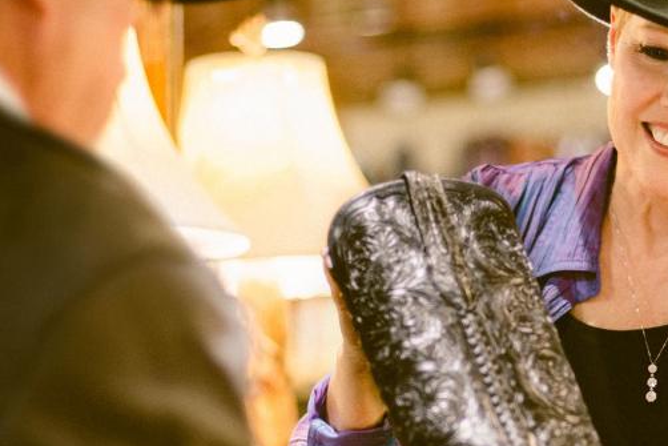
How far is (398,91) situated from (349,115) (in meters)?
0.76

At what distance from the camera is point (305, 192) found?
8.43 ft

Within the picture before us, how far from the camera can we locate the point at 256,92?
2625 mm

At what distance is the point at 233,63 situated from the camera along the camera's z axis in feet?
8.76

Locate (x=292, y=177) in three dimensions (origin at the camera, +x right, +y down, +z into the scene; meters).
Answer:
(-0.08, -0.09, 2.58)

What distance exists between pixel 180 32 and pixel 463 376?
6.88ft

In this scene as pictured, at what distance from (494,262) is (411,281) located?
112 mm

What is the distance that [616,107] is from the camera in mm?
1641

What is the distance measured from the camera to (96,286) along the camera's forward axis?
765 mm

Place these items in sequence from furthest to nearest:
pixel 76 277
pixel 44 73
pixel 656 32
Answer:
pixel 656 32
pixel 44 73
pixel 76 277

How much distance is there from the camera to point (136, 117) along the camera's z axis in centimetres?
203

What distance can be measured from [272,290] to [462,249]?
152 cm

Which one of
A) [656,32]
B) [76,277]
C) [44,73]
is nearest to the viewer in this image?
[76,277]

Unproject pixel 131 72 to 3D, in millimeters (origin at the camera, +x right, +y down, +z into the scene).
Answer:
(-297, -221, 1998)

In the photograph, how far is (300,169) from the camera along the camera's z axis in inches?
102

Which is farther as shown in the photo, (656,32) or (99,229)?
(656,32)

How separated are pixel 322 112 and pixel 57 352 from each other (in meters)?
1.95

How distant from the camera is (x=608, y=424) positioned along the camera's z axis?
1549 mm

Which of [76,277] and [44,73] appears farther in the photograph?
[44,73]

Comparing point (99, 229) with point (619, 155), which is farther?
point (619, 155)

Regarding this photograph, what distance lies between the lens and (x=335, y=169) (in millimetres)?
2638

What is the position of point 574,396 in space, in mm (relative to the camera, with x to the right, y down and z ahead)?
(245, 176, 1319)

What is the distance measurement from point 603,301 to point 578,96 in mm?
6303
